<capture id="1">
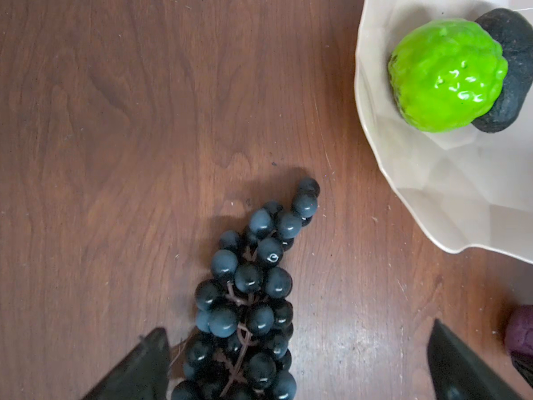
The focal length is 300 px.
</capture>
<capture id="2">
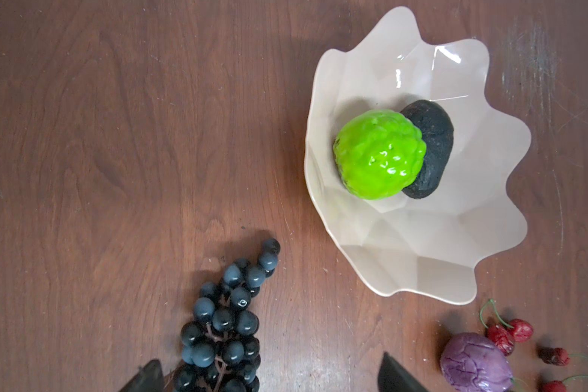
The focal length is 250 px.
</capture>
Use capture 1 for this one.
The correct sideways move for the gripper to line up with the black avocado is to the right.
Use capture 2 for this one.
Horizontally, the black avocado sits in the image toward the right.
